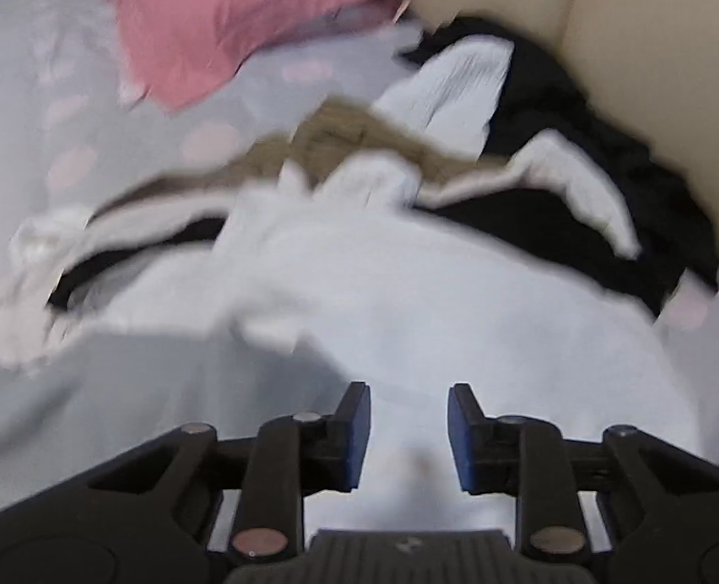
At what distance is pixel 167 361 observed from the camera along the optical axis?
260 millimetres

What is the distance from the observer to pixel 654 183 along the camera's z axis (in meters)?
0.456

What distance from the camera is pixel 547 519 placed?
59 millimetres

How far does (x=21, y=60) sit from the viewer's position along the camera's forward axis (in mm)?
701

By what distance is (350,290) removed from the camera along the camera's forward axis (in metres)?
0.232

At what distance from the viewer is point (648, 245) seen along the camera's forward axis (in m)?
0.418

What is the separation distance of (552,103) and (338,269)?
42.9 cm

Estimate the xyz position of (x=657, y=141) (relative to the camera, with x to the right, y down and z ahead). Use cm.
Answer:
(33.2, -16.8, 48.2)

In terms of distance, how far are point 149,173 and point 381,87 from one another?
0.313 meters

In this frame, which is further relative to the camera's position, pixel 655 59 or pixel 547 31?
pixel 547 31

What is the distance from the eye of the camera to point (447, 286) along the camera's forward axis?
0.241m

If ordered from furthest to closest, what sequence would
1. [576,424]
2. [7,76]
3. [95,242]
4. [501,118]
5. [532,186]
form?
[7,76]
[501,118]
[95,242]
[532,186]
[576,424]

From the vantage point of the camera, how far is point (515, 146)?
0.518 m

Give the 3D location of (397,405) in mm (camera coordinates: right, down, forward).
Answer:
(16, 50, 219)

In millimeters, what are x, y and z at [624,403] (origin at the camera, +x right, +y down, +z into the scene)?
(153, 67, 263)

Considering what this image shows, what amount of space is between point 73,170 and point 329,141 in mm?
307

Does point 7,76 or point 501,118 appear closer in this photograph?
point 501,118

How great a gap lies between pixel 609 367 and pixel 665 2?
405 mm

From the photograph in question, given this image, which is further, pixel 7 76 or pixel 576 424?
pixel 7 76

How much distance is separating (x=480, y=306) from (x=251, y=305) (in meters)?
0.110

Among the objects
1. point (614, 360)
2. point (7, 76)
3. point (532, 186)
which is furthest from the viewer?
point (7, 76)

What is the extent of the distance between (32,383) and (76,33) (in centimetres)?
73.6

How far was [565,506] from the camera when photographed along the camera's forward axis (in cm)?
6.2
